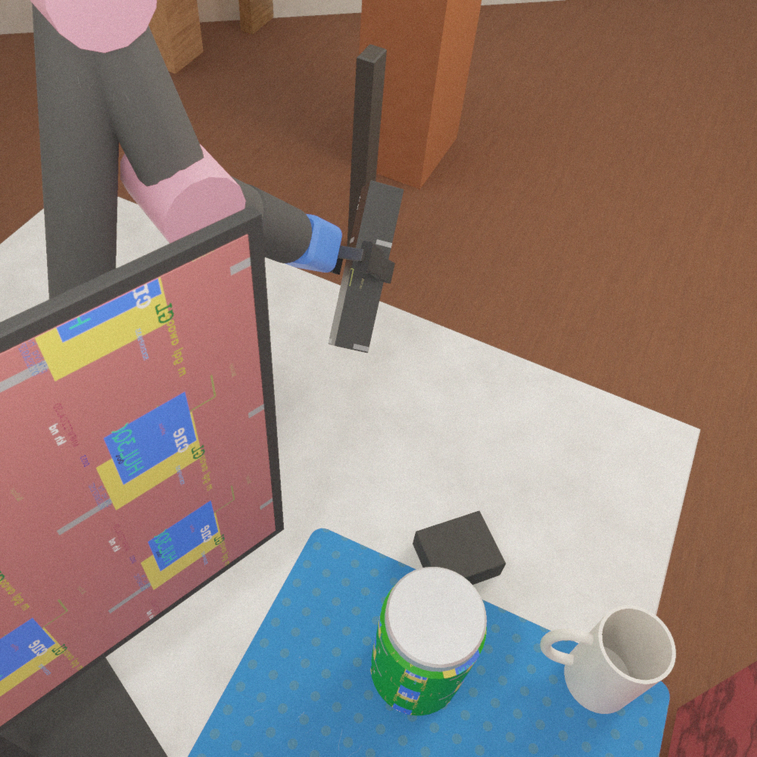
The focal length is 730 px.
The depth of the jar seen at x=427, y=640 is 56.5cm.
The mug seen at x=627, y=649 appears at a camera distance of 69.6cm.
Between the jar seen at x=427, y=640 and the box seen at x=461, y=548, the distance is 18.4cm.
